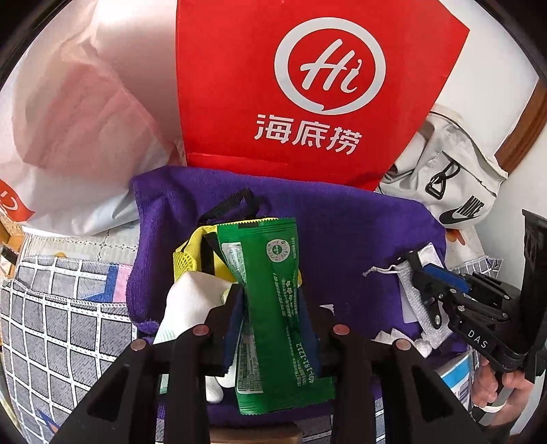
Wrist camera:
Out of the spot at (257, 251) and the spot at (391, 250), which one is the farther away?
The spot at (391, 250).
